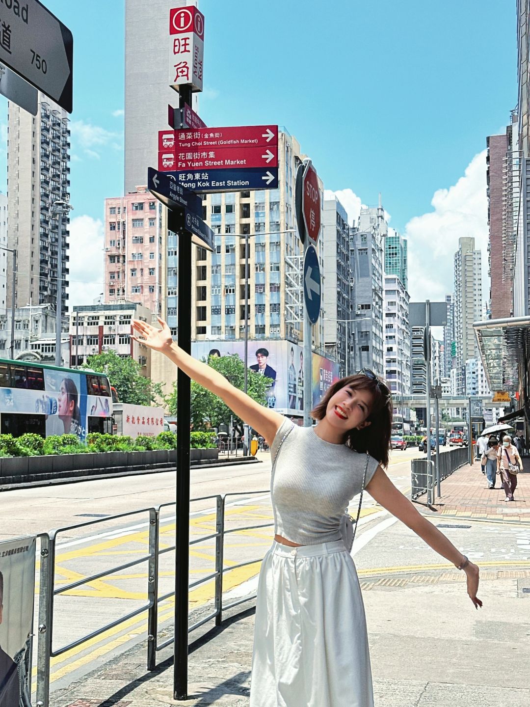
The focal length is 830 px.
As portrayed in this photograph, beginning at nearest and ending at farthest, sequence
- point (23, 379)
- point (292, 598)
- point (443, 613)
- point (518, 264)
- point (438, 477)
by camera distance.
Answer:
point (292, 598) < point (443, 613) < point (438, 477) < point (23, 379) < point (518, 264)

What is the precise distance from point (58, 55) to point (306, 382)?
236 centimetres

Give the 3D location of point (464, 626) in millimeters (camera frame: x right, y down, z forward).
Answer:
(1545, 2115, 6391)

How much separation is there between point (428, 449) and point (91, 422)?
19.3 metres

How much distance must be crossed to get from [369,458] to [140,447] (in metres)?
31.7

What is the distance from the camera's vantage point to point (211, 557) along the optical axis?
7320 millimetres

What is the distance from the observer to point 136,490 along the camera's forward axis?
22.0 m

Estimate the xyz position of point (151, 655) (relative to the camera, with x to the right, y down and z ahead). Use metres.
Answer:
(-0.70, 1.88, 5.14)

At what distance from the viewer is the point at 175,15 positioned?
15.9 ft

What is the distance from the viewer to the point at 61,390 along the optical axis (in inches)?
1230

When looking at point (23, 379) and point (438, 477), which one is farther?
point (23, 379)

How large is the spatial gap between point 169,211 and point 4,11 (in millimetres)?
1859

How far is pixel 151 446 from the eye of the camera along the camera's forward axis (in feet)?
117

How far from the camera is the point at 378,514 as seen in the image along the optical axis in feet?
53.8

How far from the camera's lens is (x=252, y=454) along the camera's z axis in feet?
165

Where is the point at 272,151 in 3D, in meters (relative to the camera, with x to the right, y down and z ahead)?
(0.04, -1.16, 4.76)

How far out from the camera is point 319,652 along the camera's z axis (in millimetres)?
2861

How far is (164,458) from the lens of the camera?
35281 millimetres

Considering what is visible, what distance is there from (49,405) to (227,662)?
26.5 metres

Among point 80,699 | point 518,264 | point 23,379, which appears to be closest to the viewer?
point 80,699

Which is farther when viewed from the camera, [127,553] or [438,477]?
[438,477]

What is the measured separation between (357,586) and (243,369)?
72.6 m

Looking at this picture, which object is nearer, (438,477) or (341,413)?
(341,413)
